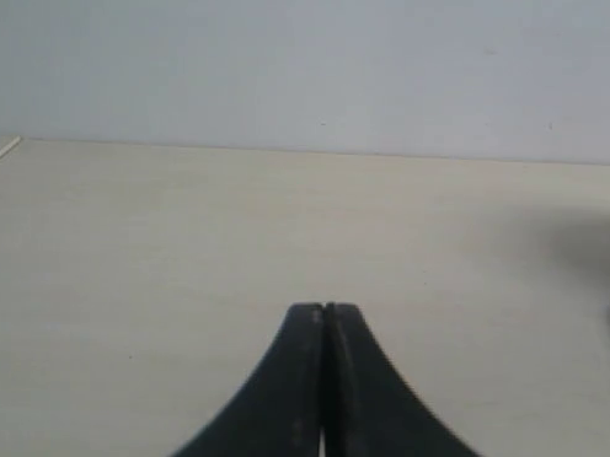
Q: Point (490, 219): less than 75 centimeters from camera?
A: Yes.
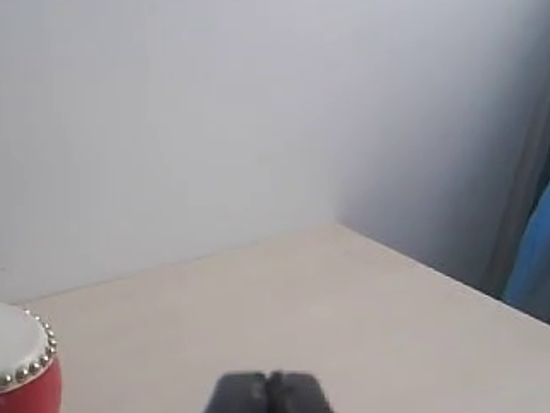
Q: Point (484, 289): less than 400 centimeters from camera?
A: Yes.
